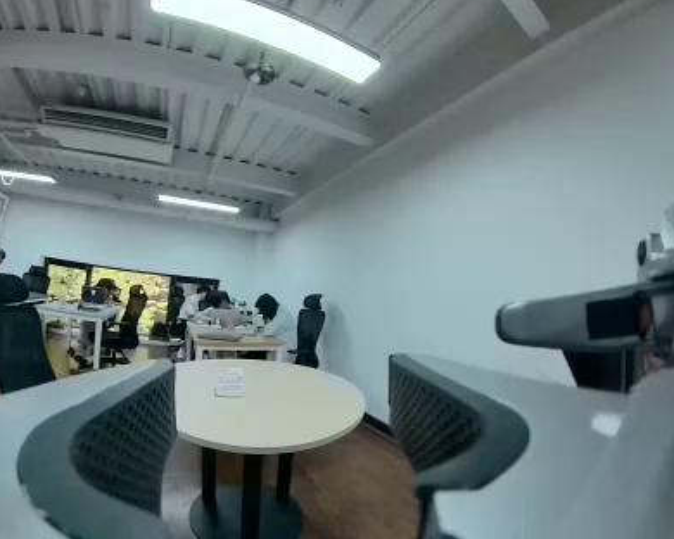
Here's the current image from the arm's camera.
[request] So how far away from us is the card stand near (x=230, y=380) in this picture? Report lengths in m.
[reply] 0.973 m
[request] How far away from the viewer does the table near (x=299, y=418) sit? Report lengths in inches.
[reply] 33.8 in
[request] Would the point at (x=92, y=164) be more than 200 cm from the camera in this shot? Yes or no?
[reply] yes
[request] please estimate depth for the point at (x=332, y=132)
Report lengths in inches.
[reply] 84.0 in
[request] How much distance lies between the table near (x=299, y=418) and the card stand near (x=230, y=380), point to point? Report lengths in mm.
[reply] 323 mm
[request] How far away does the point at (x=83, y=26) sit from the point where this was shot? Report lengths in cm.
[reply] 81.2 cm
